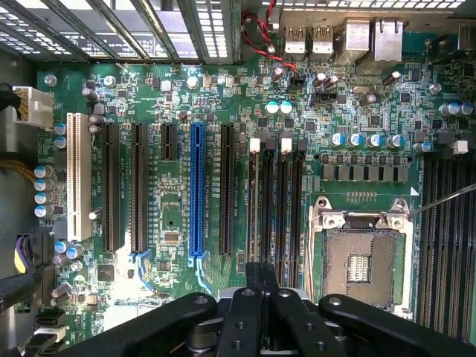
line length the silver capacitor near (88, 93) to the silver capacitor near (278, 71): 12.8cm
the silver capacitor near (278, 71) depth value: 19.3cm
